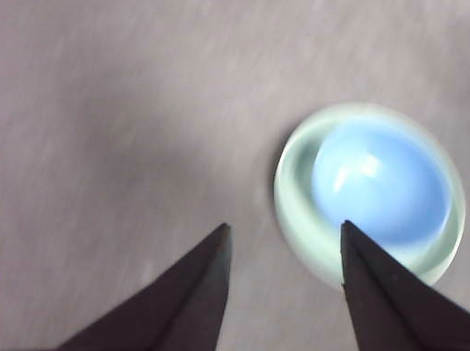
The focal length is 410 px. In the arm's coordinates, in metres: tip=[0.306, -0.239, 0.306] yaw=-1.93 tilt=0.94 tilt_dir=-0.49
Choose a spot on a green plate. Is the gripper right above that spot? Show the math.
Green plate: pixel (314, 239)
Going straight down, the gripper lands at: (233, 345)
Offset right in the image: about 0.070 m
Offset up in the image: about 0.090 m
Image right, in the arm's axes = (cos(yaw), sin(yaw)) = (cos(-1.93), sin(-1.93)) = (-0.352, -0.936)
Image up, in the arm's axes = (-sin(yaw), cos(yaw)) = (0.936, -0.352)
Move = offset right * image right + offset up * image up = 0.070 * (-0.352, -0.936) + 0.090 * (0.936, -0.352) = (0.060, -0.097) m
Goal = tip + move = (0.306, -0.239) + (0.060, -0.097) = (0.366, -0.336) m
Distance to move = sqrt(0.060^2 + (-0.097)^2) = 0.114 m
Lined up (within 0.02 m)? 0.114 >= 0.02, so no
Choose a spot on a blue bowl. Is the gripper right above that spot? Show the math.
Blue bowl: pixel (378, 180)
Going straight down, the gripper lands at: (233, 345)
Offset right in the image: about 0.144 m
Offset up in the image: about 0.161 m
Image right, in the arm's axes = (cos(yaw), sin(yaw)) = (cos(-1.93), sin(-1.93)) = (-0.352, -0.936)
Image up, in the arm's axes = (-sin(yaw), cos(yaw)) = (0.936, -0.352)
Move = offset right * image right + offset up * image up = 0.144 * (-0.352, -0.936) + 0.161 * (0.936, -0.352) = (0.100, -0.191) m
Goal = tip + move = (0.306, -0.239) + (0.100, -0.191) = (0.406, -0.430) m
Distance to move = sqrt(0.100^2 + (-0.191)^2) = 0.216 m
Lined up (within 0.02 m)? 0.216 >= 0.02, so no
